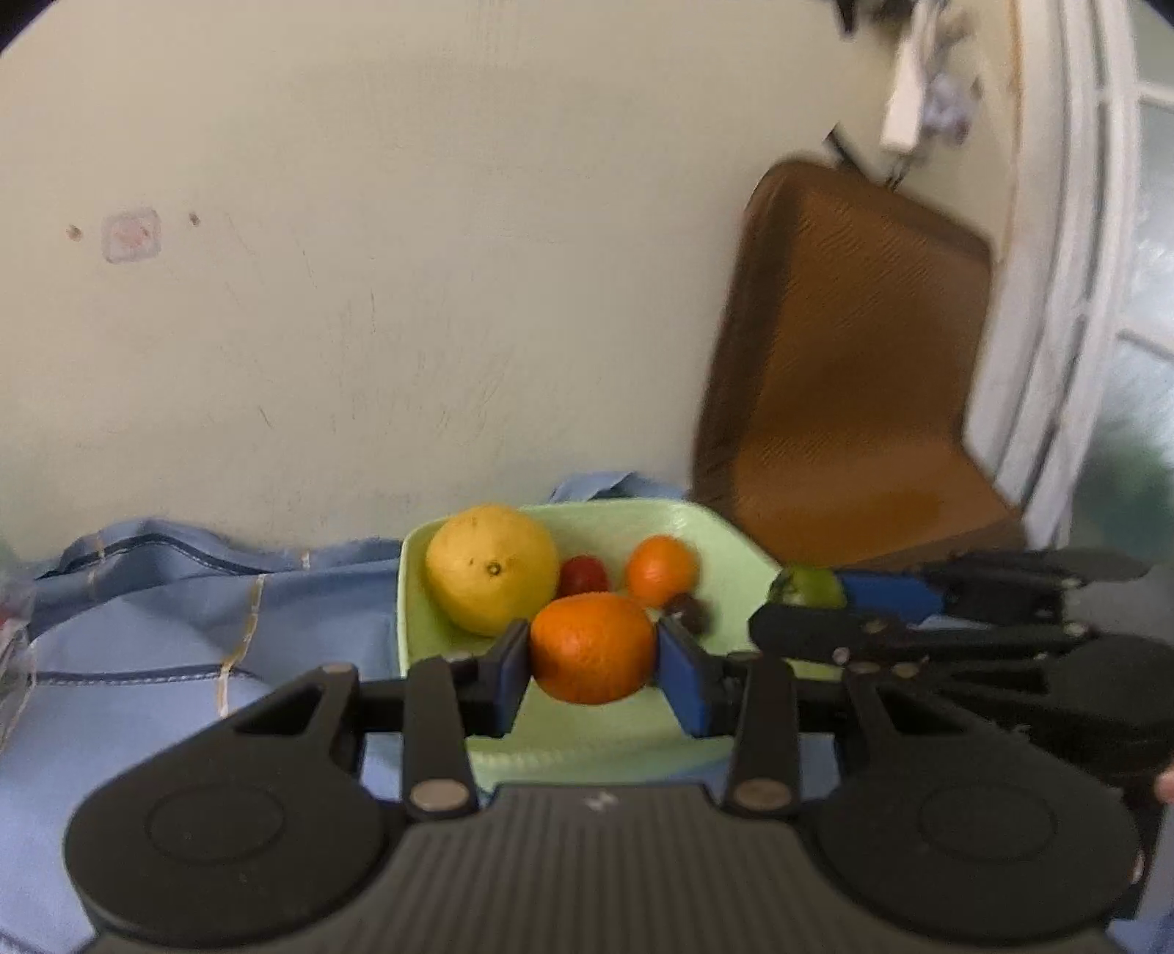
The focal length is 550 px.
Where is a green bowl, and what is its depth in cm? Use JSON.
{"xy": [629, 740], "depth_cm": 15.5}
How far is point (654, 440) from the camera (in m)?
0.364
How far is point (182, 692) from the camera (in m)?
0.189
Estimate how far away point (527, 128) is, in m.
0.236
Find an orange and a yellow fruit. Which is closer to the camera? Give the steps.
Orange: at (593, 643), depth ≈ 13.1 cm
Yellow fruit: at (491, 564), depth ≈ 23.9 cm
Comparison: 13.1 < 23.9
Answer: orange
